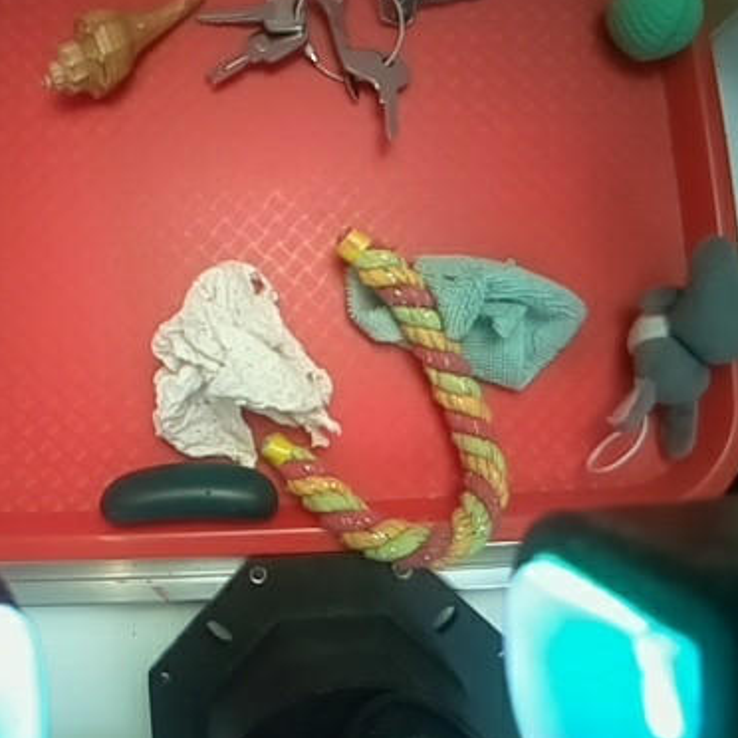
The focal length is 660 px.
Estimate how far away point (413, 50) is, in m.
0.297
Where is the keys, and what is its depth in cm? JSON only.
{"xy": [338, 28], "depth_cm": 29.1}
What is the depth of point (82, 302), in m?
0.285
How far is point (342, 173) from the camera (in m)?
0.292
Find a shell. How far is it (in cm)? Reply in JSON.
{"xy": [118, 46], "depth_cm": 27.0}
